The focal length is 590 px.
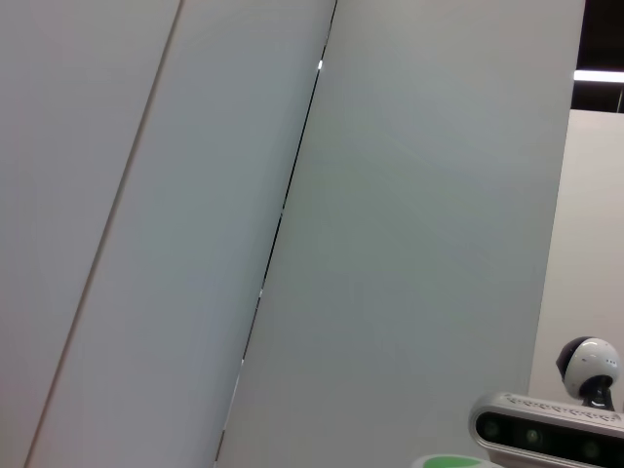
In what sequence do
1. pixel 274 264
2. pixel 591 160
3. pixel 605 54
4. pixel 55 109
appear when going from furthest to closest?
pixel 605 54, pixel 591 160, pixel 274 264, pixel 55 109

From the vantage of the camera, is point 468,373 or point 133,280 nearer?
point 133,280

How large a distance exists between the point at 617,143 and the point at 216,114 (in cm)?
260.0

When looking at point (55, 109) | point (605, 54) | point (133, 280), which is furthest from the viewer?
point (605, 54)

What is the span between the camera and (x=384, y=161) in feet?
2.977

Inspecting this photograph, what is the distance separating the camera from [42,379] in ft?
1.623

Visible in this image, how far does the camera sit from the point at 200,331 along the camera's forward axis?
74.2cm

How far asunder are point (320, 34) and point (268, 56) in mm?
214

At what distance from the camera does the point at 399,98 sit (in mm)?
931

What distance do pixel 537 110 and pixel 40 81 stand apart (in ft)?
2.207

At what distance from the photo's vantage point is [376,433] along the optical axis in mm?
805

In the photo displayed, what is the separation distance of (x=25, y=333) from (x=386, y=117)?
63.2cm

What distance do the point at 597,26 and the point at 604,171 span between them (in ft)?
5.804

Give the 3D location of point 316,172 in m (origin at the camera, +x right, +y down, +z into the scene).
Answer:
(0.017, -0.102, 0.938)

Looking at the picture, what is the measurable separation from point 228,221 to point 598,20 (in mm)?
4043

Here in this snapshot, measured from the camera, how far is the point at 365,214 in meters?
0.892

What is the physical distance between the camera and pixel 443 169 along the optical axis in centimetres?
87.5

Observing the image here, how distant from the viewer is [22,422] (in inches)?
18.99

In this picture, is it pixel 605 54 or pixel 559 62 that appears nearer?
pixel 559 62

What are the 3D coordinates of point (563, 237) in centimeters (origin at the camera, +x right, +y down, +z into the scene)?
(115.3, 0.3, 268.2)

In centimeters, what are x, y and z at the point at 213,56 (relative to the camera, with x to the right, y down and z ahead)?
(-10.4, -20.4, 67.4)

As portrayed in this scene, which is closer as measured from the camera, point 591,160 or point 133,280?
point 133,280

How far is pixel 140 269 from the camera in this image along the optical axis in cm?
60.0
